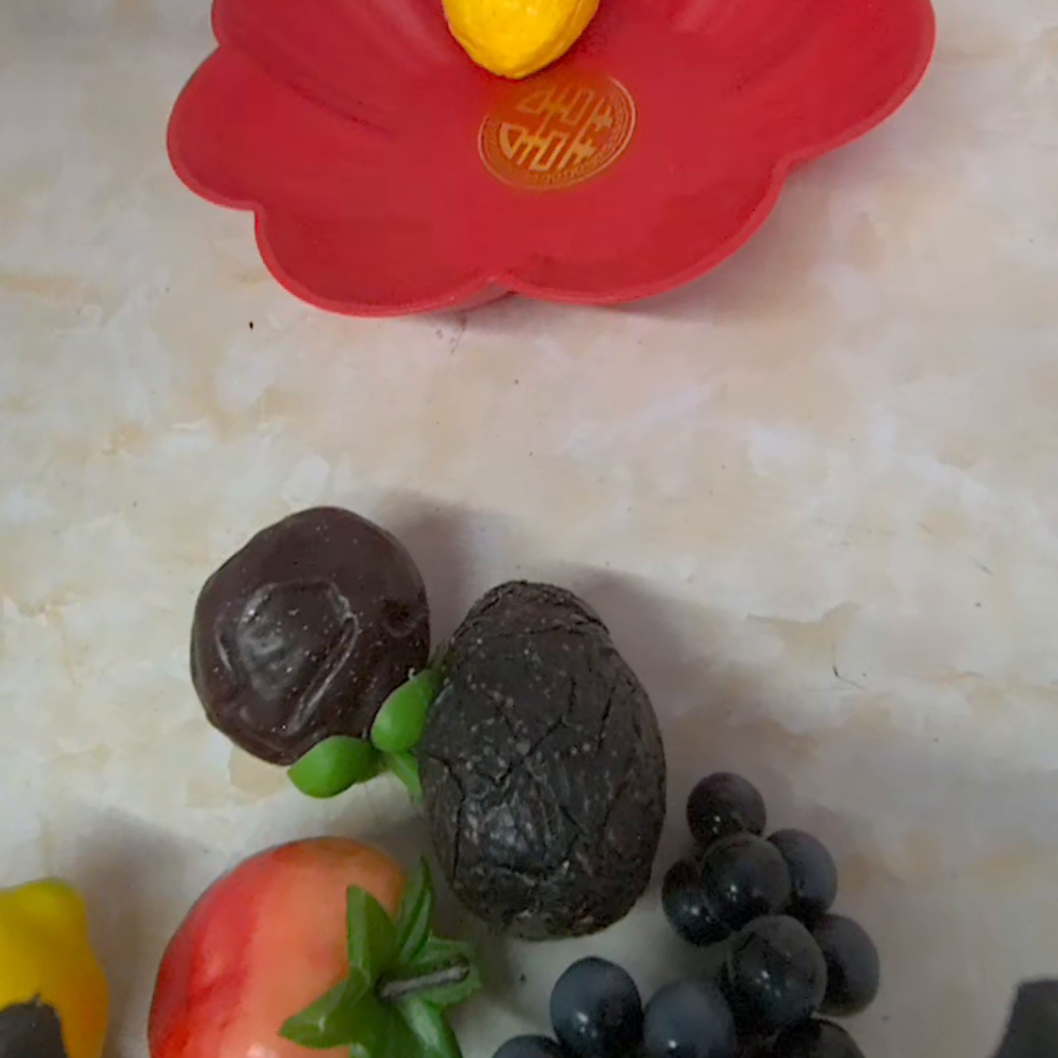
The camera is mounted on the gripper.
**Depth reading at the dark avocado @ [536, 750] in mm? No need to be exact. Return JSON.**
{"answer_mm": 201}

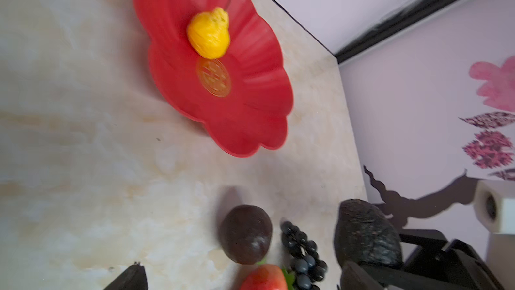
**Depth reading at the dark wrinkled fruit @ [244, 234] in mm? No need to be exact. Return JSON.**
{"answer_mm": 231}

